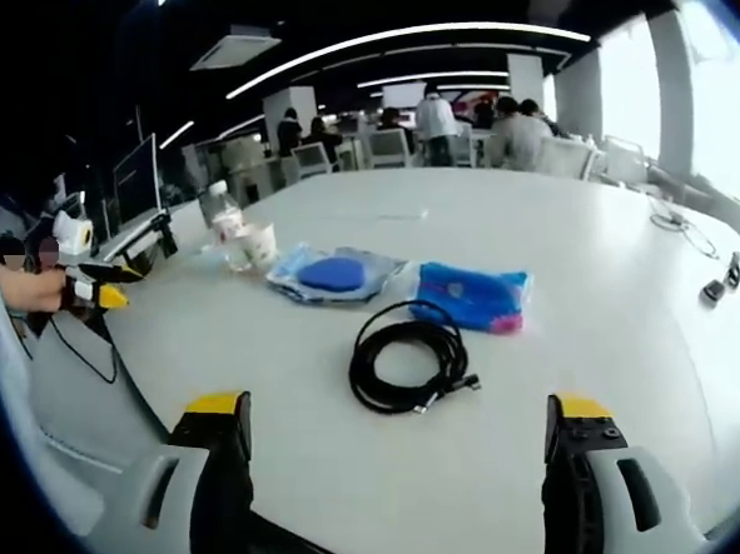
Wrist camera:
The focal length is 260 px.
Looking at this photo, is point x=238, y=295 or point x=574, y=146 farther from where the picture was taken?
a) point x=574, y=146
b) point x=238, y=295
a

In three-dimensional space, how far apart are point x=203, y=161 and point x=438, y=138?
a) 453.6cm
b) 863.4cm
a

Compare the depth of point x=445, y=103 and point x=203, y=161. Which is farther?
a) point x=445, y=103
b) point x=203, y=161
b

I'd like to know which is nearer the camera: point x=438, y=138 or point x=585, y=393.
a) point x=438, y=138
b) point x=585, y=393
b

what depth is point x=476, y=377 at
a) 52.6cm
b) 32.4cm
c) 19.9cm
c

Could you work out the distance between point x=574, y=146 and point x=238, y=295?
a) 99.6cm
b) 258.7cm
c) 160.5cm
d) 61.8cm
c

